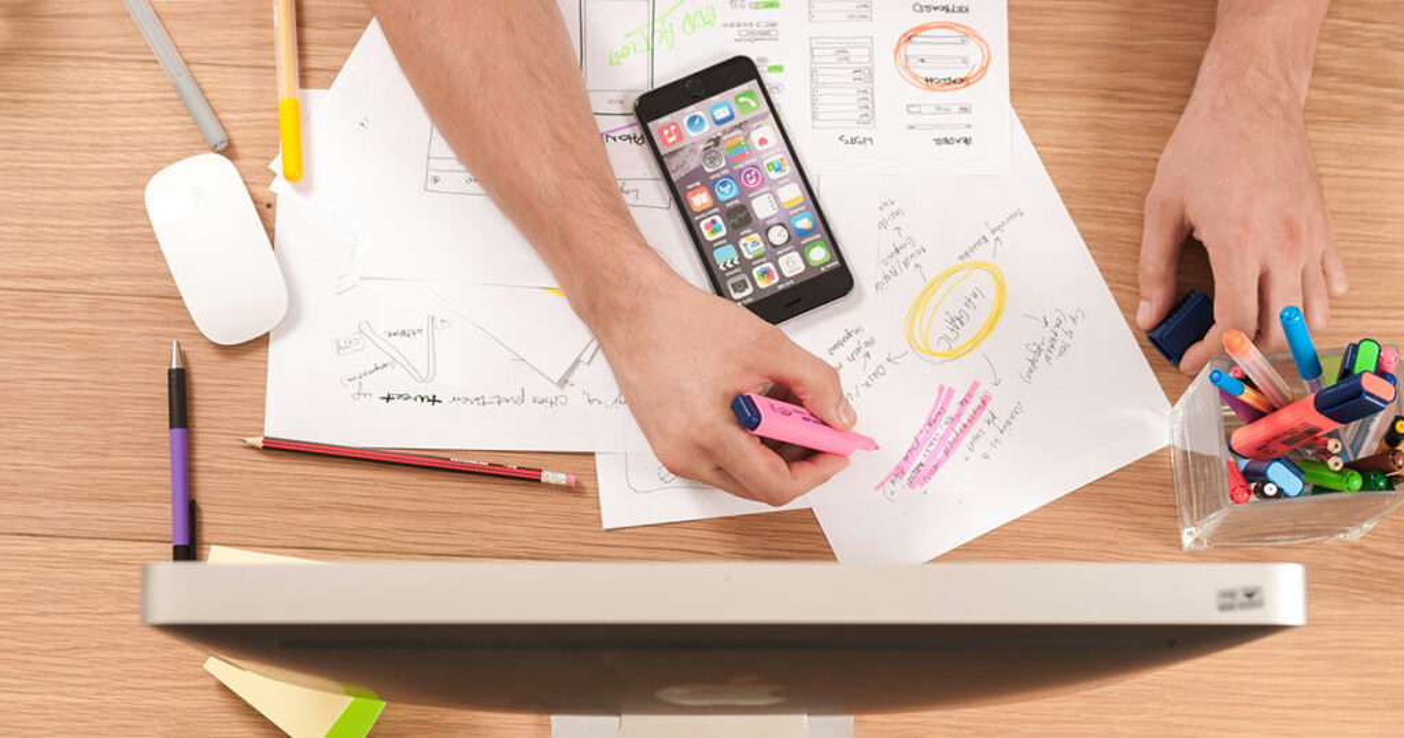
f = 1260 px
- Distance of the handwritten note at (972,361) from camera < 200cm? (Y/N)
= Y
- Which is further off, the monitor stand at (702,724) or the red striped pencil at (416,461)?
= red striped pencil
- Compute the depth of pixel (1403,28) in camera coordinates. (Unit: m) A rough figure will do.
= 0.77
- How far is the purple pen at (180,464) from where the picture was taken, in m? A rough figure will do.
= 0.70
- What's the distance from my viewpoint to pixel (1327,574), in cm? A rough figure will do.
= 71
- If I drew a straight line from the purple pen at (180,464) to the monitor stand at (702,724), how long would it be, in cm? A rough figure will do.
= 33
